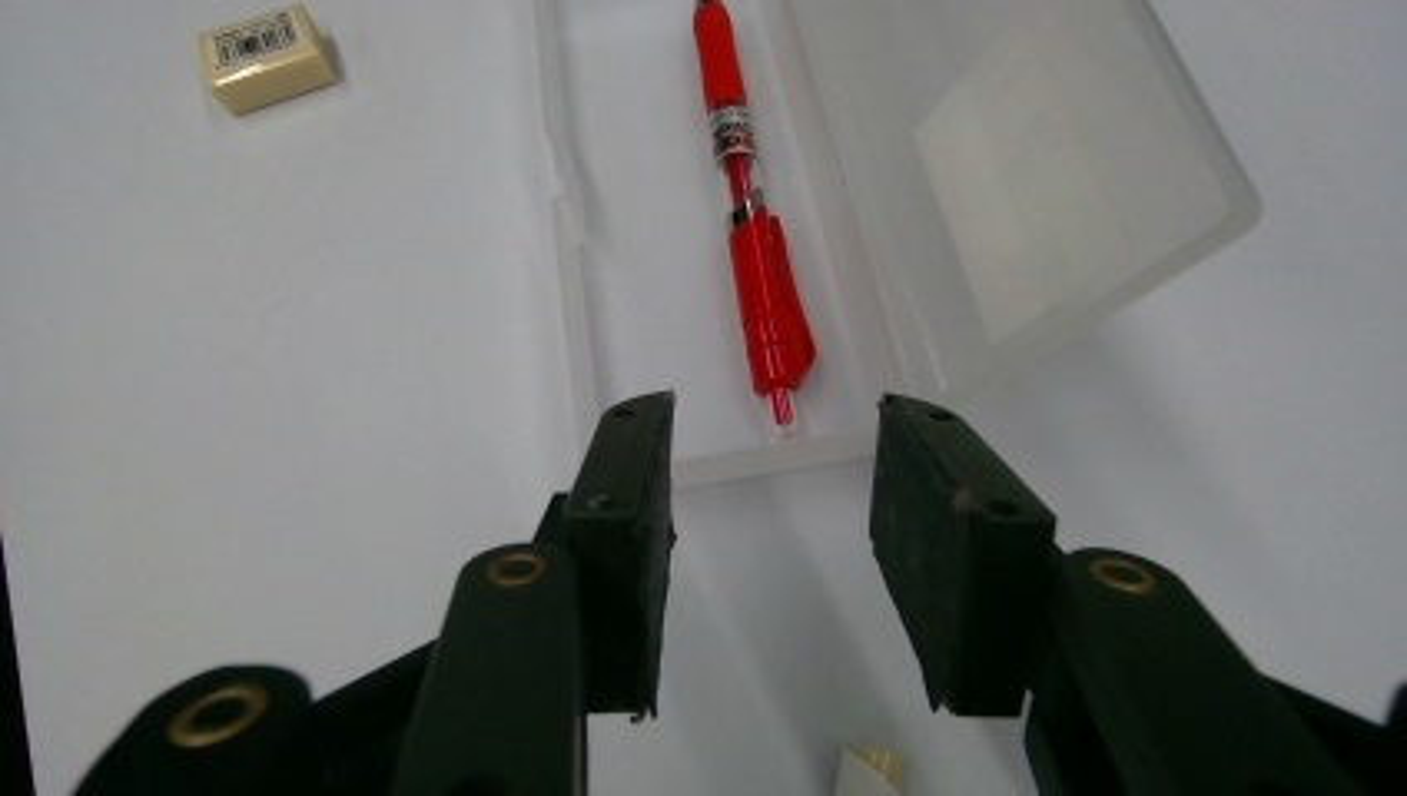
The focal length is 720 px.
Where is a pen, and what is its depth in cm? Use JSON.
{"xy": [748, 213], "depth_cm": 18.5}
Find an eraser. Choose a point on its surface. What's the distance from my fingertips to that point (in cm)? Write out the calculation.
Where the fingertips would meet: at (759, 439), depth ≈ 11.2 cm
Eraser: at (263, 58), depth ≈ 20.9 cm
Forward = object depth - fingertip depth = 20.9 - 11.2 = 9.7 cm
Right of the fingertips ≈ -13.7 cm
Down from the fingertips ≈ -10.6 cm
Total distance = √(forward² + right² + down²) = √(9.7² + (-13.7)² + (-10.6)²) = 19.9 cm
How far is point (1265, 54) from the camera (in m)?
0.21
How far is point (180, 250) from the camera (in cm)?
20.0
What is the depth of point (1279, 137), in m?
0.20
